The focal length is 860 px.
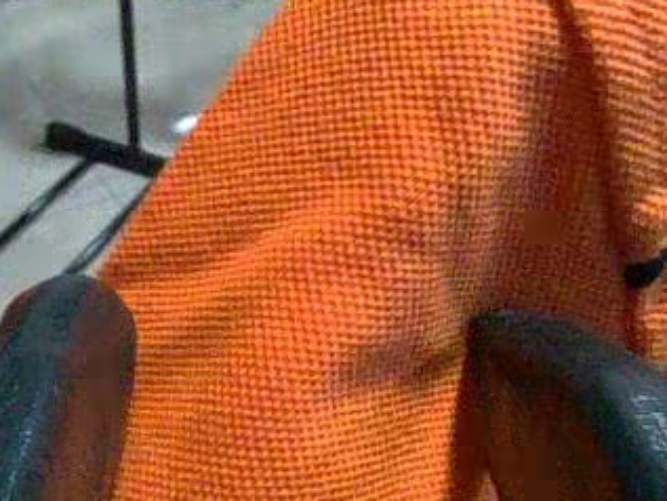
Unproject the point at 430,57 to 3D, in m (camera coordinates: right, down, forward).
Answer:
(0.010, -0.021, 0.096)

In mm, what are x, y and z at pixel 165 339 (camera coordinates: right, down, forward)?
(-20, 11, 100)

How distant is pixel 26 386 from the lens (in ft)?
0.23

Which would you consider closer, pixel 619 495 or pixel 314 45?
pixel 619 495

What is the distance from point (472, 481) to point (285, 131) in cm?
4.5

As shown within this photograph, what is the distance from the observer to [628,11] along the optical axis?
0.10 m

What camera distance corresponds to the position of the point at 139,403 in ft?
0.32

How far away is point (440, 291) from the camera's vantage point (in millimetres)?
100

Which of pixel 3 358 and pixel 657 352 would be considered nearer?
pixel 3 358

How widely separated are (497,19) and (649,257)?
0.04 meters

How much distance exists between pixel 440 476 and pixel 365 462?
12 mm

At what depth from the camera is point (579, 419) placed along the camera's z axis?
0.08 meters

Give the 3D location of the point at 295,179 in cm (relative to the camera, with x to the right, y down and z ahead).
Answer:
(-0.5, -0.8, 10.0)

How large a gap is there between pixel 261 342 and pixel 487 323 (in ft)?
0.08

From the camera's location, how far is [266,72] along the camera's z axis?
0.348 ft

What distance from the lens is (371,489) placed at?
0.317ft

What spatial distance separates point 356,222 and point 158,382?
30mm

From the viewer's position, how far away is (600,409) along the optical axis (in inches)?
3.00

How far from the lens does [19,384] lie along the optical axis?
70 millimetres

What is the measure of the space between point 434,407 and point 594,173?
0.03 m
